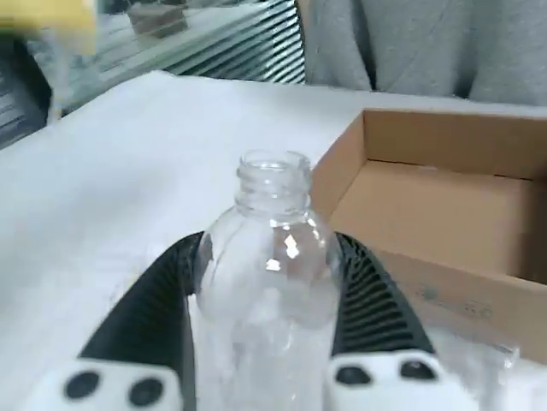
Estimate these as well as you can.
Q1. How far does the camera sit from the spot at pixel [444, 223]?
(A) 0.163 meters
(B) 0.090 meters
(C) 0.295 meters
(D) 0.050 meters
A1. (C) 0.295 meters

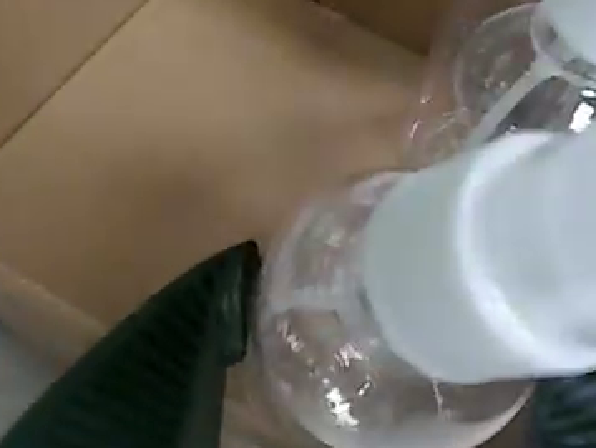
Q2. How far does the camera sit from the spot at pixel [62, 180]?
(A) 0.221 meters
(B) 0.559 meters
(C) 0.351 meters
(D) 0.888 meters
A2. (A) 0.221 meters

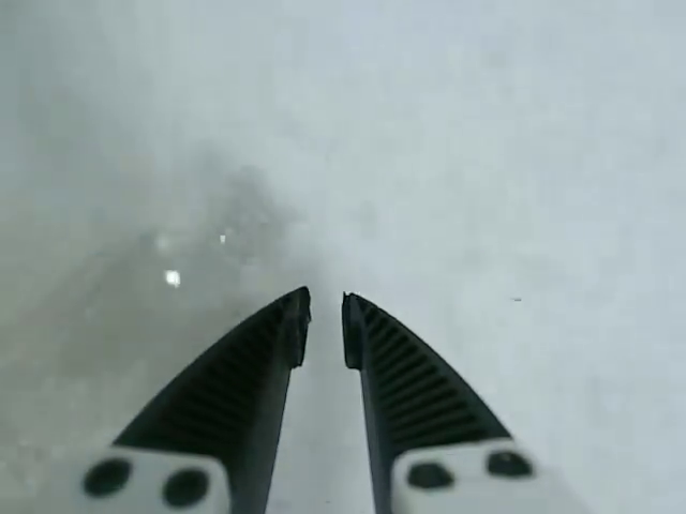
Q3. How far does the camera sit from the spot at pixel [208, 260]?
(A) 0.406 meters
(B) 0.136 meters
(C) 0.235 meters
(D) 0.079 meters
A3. (B) 0.136 meters

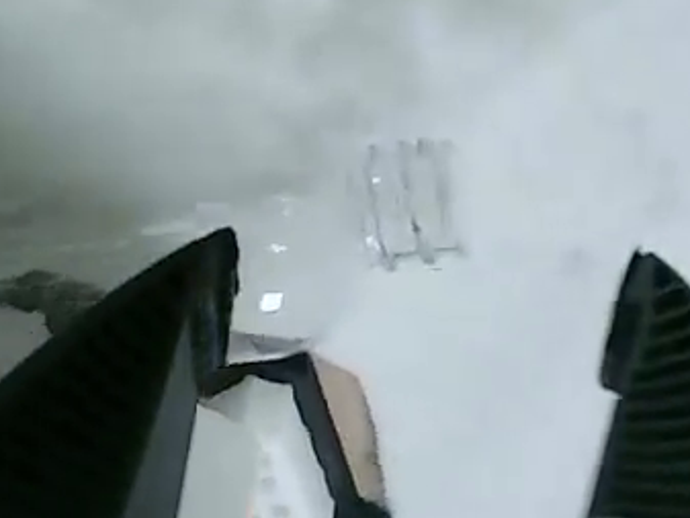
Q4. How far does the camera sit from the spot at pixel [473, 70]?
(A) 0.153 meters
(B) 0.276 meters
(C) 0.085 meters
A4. (A) 0.153 meters

